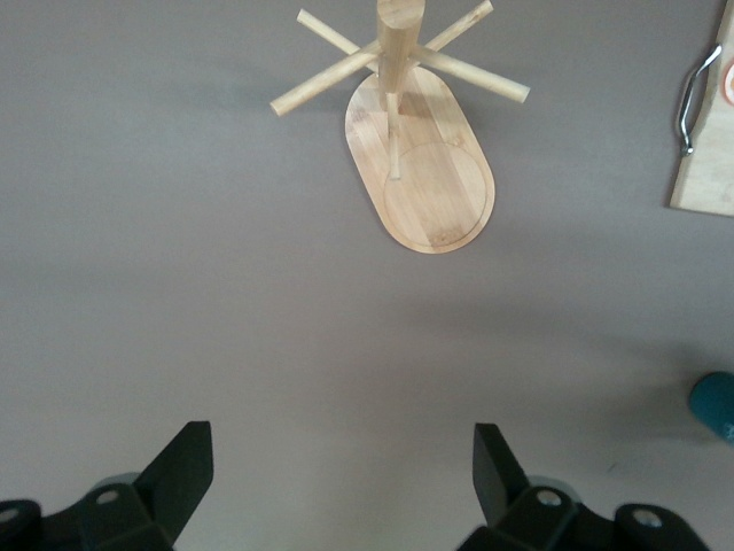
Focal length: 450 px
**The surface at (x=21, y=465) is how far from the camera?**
Around 24.2 in.

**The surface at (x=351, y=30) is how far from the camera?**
Around 19.3 in.

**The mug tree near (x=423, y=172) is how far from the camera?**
Around 20.2 in.

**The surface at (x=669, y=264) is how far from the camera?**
Around 21.3 in.

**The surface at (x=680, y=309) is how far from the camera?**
Around 21.7 in.

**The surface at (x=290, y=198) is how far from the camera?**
Around 20.9 in.

